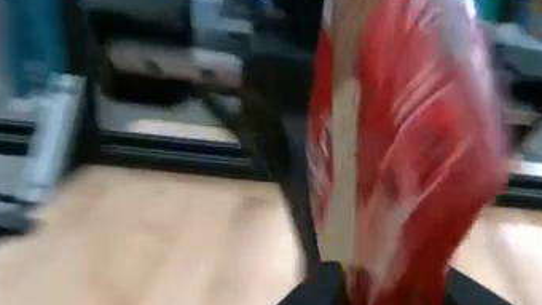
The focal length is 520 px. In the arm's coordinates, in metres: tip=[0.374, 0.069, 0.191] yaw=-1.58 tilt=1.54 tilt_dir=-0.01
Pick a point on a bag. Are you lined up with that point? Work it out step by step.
Bag: pixel (384, 299)
Where the gripper would land if it went straight down: (389, 278)
Offset right in the picture ≈ -0.004 m
Offset up in the picture ≈ -0.020 m
Picture right, in the arm's axes = (cos(yaw), sin(yaw)) = (cos(-1.58), sin(-1.58)) = (-0.009, -1.000)
Picture up, in the arm's axes = (-sin(yaw), cos(yaw)) = (1.000, -0.009)
Move = offset right × picture right + offset up × picture up = -0.004 × (-0.009, -1.000) + (-0.020) × (1.000, -0.009) = (-0.020, 0.004) m
Goal = tip + move = (0.374, 0.069) + (-0.020, 0.004) = (0.354, 0.073) m
Distance to move = √((-0.020)² + 0.004²) = 0.02040 m
Lined up (within 0.02 m)? 0.02040 ≥ 0.02, so no
